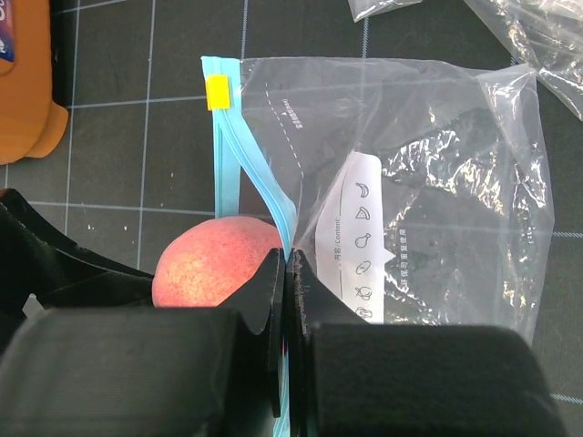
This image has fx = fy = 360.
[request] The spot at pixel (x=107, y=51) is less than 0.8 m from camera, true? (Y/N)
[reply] Y.
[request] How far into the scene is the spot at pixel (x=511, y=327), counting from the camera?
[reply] Approximately 243 mm.
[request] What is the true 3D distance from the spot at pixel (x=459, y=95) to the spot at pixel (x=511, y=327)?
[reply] Approximately 166 mm.
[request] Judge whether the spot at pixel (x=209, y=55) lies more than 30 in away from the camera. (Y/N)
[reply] N.
